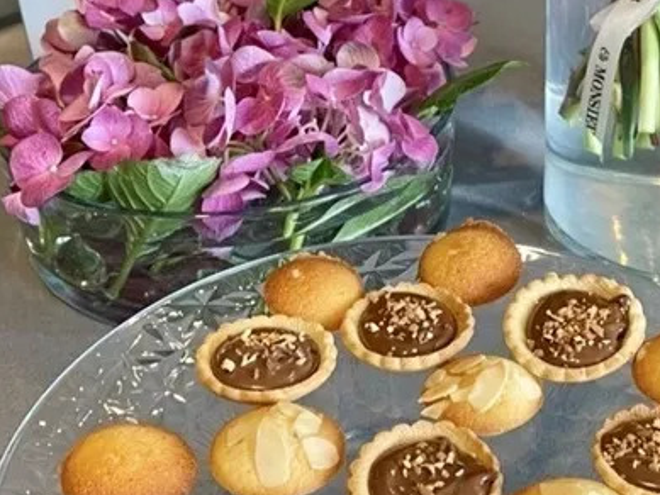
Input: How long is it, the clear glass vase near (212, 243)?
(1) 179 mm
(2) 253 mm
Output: (1)
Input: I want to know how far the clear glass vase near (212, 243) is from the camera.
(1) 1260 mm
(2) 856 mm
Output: (2)
